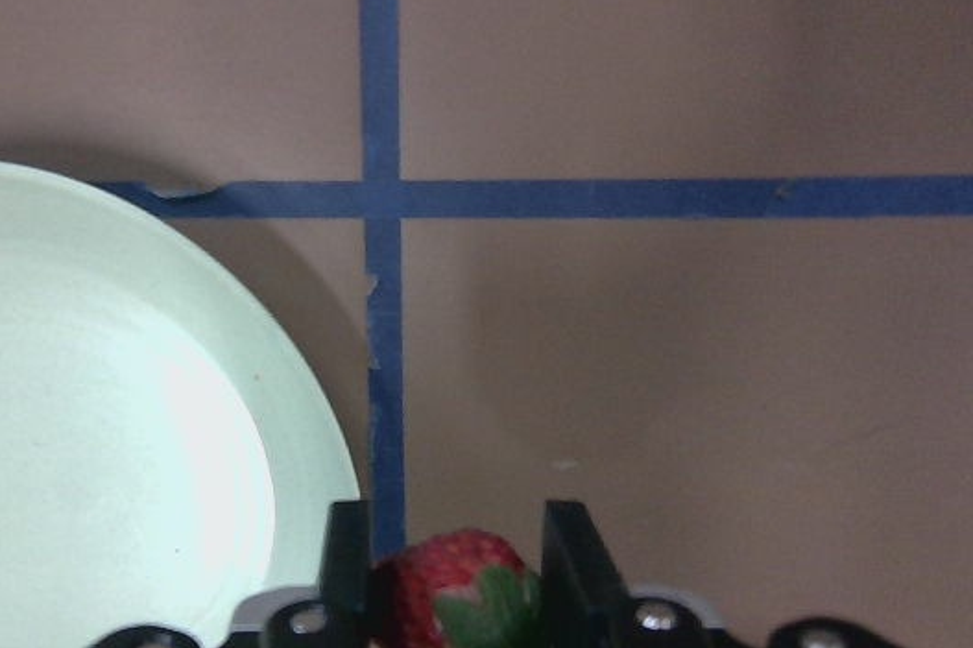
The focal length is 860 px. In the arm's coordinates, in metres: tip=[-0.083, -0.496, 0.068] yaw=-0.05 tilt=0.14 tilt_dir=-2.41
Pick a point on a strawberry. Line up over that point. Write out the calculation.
Strawberry: at (453, 608)
Spot straight below the gripper: (459, 560)
Gap right in the image ~ 0.000 m
Gap up in the image ~ 0.006 m (measured in the arm's xy plane; from this camera angle, the point appears below the landing spot)
Image right, in the arm's axes = (cos(yaw), sin(yaw)) = (cos(-0.05), sin(-0.05)) = (0.999, -0.050)
Image up, in the arm's axes = (-sin(yaw), cos(yaw)) = (0.050, 0.999)
Move = gap right * image right + gap up * image up = 0.000 * (0.999, -0.050) + 0.006 * (0.050, 0.999) = (0.000, 0.006) m
New position = tip + move = (-0.083, -0.496) + (0.000, 0.006) = (-0.083, -0.490) m
Distance to move = sqrt(0.000**2 + 0.006**2) = 0.006 m
Lined up to begin with (within 0.02 m)? 0.006 < 0.02, so yes
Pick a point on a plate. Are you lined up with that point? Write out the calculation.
Plate: at (63, 438)
Spot straight below the gripper: (459, 560)
Gap right in the image ~ -0.112 m
Gap up in the image ~ -0.007 m (measured in the arm's xy plane; from this camera angle, the point appears above the landing spot)
Image right, in the arm's axes = (cos(yaw), sin(yaw)) = (cos(-0.05), sin(-0.05)) = (0.999, -0.050)
Image up, in the arm's axes = (-sin(yaw), cos(yaw)) = (0.050, 0.999)
Move = gap right * image right + gap up * image up = -0.112 * (0.999, -0.050) + (-0.007) * (0.050, 0.999) = (-0.112, -0.001) m
New position = tip + move = (-0.083, -0.496) + (-0.112, -0.001) = (-0.195, -0.497) m
Distance to move = sqrt((-0.112)**2 + (-0.001)**2) = 0.112 m
Lined up (within 0.02 m)? 0.112 >= 0.02, so no
